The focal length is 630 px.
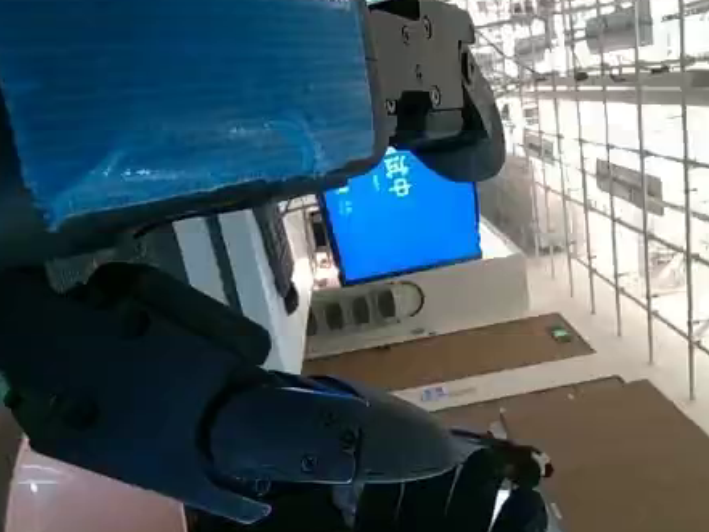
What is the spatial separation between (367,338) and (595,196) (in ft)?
5.968

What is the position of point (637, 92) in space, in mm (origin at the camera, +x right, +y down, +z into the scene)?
(1522, -934, 3331)

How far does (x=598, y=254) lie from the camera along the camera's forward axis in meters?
4.134

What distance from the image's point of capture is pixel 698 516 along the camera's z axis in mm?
2237

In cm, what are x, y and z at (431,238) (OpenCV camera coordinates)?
(17.2, -6.0, 139.7)

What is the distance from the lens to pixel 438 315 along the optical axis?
4.478 meters

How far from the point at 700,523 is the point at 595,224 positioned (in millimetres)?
2272

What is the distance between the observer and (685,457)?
255.9cm

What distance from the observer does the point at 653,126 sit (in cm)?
330.2

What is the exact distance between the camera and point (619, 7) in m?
3.404

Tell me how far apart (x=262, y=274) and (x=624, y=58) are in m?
3.089

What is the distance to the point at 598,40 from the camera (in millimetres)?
3654

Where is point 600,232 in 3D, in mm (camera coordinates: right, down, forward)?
(1622, -222, 4080)

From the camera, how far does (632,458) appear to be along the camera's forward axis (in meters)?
2.631

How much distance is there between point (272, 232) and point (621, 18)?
9.921ft

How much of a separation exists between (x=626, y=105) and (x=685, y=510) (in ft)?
7.276

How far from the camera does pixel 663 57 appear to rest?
3.142 m

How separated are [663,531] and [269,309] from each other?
6.194 ft
